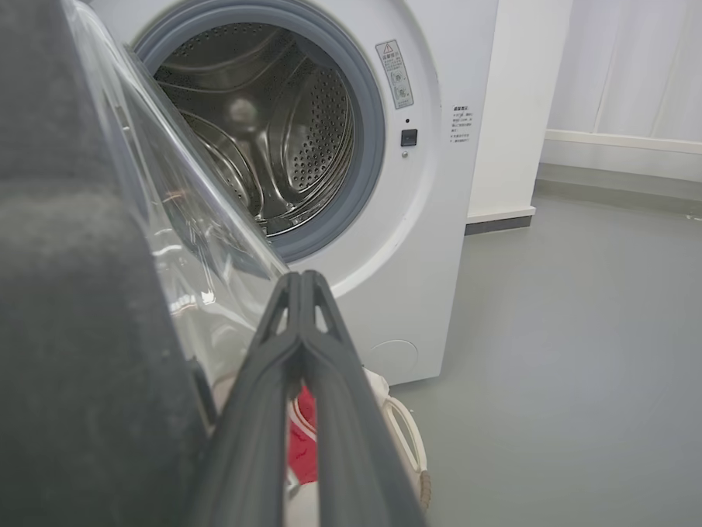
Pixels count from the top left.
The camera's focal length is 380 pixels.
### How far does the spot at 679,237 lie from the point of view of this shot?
132 centimeters

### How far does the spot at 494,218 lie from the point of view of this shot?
135 centimeters

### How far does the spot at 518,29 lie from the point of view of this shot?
106 centimeters

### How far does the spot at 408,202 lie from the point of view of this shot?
56 centimeters

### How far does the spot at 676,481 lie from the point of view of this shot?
60 centimeters

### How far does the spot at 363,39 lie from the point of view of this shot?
45 centimeters

